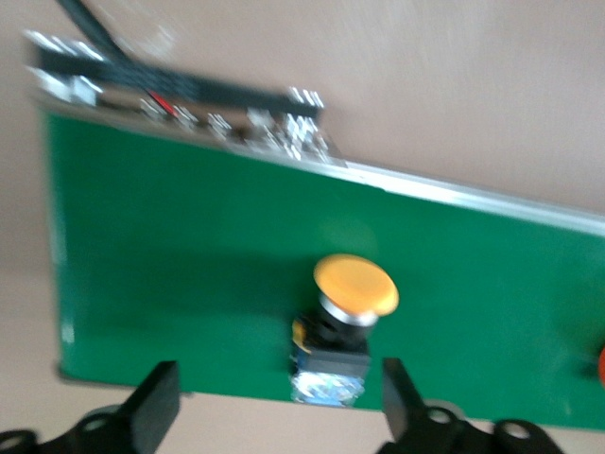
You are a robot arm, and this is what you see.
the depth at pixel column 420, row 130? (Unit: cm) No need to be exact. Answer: Roughly 23 cm from the viewpoint.
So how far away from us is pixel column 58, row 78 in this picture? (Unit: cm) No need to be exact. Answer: I'd say 15 cm.
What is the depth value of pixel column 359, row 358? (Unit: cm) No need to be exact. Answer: The camera is 19 cm from pixel column 359, row 358.
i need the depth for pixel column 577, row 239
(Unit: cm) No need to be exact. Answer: About 20 cm.
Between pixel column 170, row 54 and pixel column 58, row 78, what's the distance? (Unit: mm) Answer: Estimated: 71 mm.
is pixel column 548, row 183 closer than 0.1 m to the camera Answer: No
